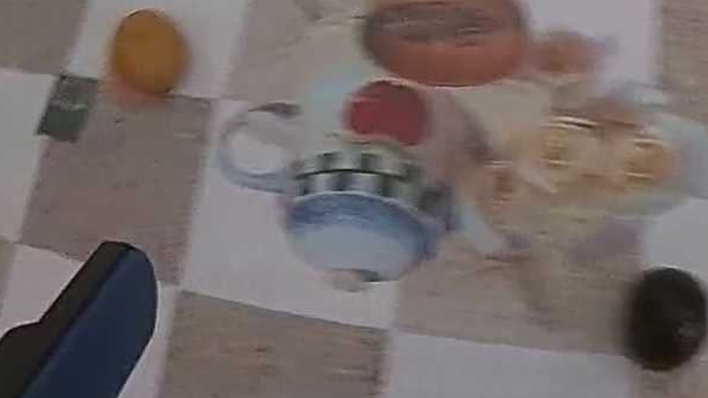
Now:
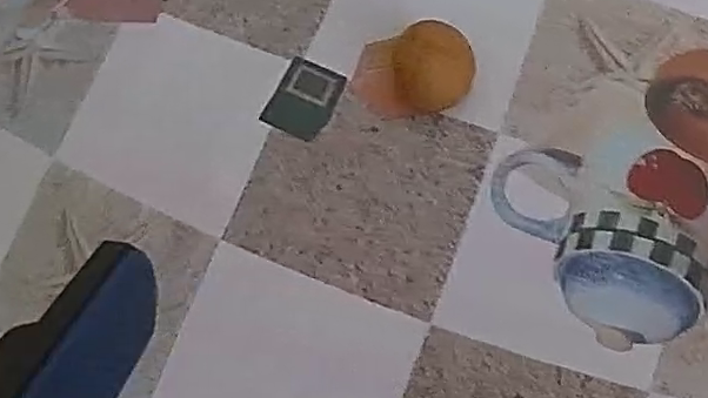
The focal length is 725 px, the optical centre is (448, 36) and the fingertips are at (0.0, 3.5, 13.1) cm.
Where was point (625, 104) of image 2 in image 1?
[337, 45]
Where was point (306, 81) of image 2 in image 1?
[68, 91]
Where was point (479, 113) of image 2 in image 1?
[201, 85]
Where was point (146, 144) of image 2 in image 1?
out of view
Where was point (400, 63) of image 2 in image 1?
[119, 57]
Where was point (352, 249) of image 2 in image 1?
[112, 230]
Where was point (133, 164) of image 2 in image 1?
out of view
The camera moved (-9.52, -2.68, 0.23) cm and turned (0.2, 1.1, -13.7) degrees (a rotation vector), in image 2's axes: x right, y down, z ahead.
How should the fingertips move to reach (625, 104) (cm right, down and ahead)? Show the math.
Match in image 1: (337, 45)
Lens distortion: small
Corrected for the turn = (337, 45) rotated by (-0.2, -1.1, 13.7) degrees = (324, 19)
Disparity in x = 324 - 625 = -301 px
Pixels from centre = 324 - 448 = -124 px
Depth = (focal length * move right - pixels from centre * move ahead) / disparity = (725 * (-9.52) - (-124) * 0.23) / (-301) = (-6902 - (-28.52)) / (-301) = -6873.48 / (-301) = 22.8 cm
Right of the camera = (x - centre x) * depth / focal length = (625 - 448) * 22.8 / 725 = 5.6 cm
Down from the camera = (y - centre y) * depth / focal length = (104 - 36) * 22.8 / 725 = 2.1 cm
From the fingertips = (right, down, depth) - fingertips = (5.6, 2.1, 22.8) - (0.0, 3.5, 13.1) = (5.6, -1.4, 9.7) cm
Between the fingers? no
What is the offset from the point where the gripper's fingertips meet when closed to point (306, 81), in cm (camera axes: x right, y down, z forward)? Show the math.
Match in image 1: (68, 91)
Lens distortion: too large to triangulate
Depth by eye ~ 22.6 cm
Right of the camera = (x - centre x) * depth / focal length = (306 - 448) * 22.6 / 725 = -4.4 cm
Down from the camera = (y - centre y) * depth / focal length = (81 - 36) * 22.6 / 725 = 1.4 cm
From the fingertips = (right, down, depth) - fingertips = (-4.4, 1.4, 22.6) - (0.0, 3.5, 13.1) = (-4.4, -2.1, 9.5) cm
Between the fingers? no
